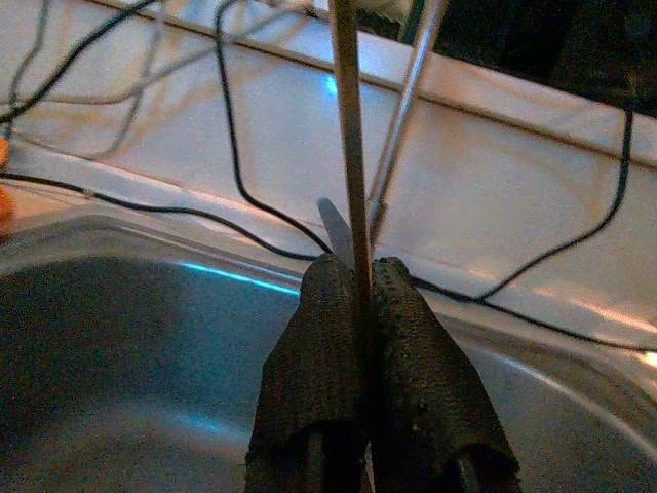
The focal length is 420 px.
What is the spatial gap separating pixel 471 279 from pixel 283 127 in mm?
259

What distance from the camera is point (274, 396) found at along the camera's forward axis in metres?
0.062

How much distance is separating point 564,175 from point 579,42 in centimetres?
15.0

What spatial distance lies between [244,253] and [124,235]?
111 mm

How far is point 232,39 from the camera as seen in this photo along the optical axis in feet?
1.271

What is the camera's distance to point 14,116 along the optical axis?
1.263ft

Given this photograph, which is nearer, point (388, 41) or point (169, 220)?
point (388, 41)

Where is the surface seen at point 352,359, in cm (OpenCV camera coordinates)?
(0.4, 1.8, 6.4)

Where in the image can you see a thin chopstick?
(349, 124)

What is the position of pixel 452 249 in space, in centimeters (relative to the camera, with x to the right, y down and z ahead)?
(13.5, 0.7, 45.1)

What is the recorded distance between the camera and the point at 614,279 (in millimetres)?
447

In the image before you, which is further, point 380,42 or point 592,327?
point 592,327

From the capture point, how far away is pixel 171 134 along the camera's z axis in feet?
1.423

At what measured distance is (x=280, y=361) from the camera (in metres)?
0.067

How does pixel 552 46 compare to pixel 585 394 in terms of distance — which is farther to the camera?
pixel 552 46

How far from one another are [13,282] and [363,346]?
0.299 metres

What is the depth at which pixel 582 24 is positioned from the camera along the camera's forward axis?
439 mm

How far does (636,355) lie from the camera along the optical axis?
0.436 metres
